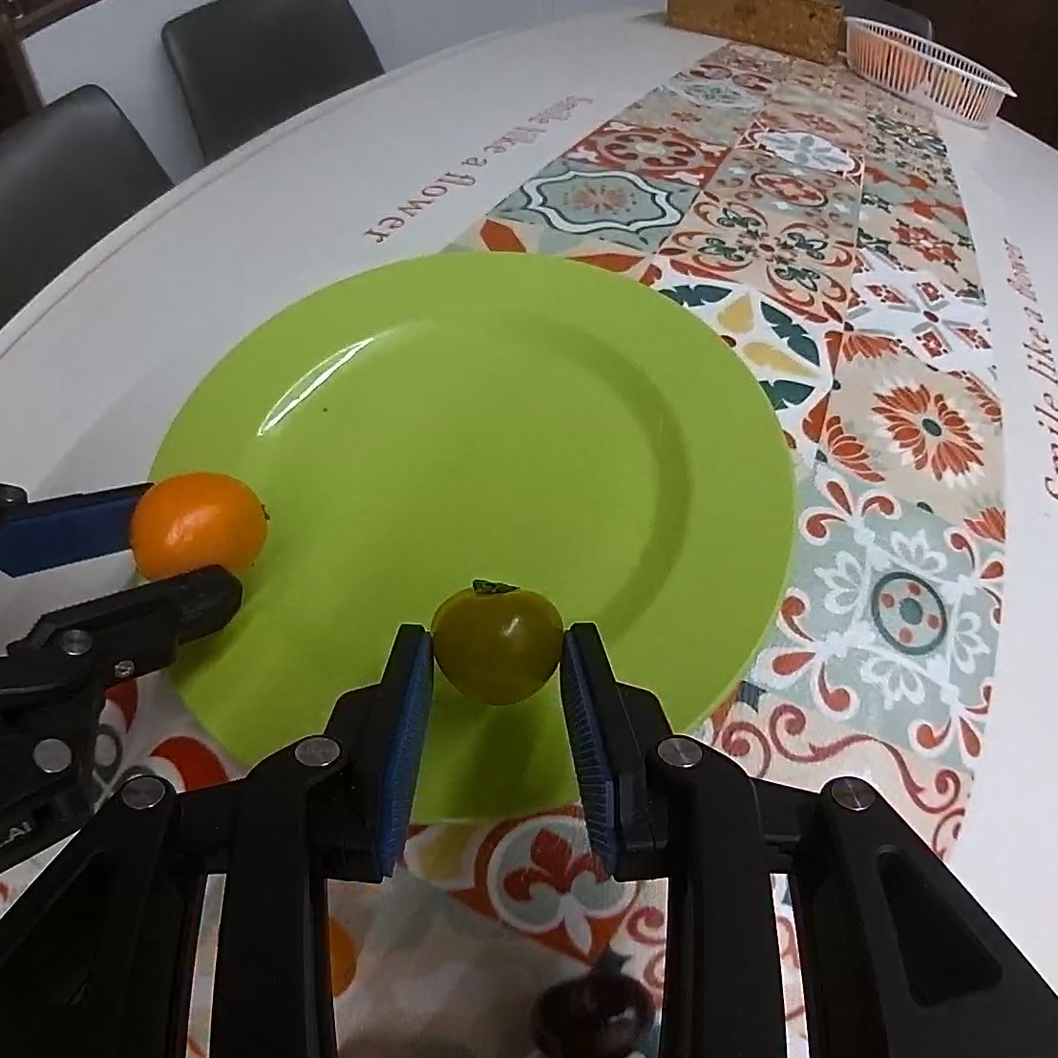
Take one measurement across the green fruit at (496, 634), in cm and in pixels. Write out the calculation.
Physical span ≈ 2.4 cm
Endpoints: (477, 700), (511, 586)
Span in the image = √((511 - 477)² + (700 - 586)²) = 119 px
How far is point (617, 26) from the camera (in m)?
0.638
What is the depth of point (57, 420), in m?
0.244
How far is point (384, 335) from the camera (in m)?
0.232
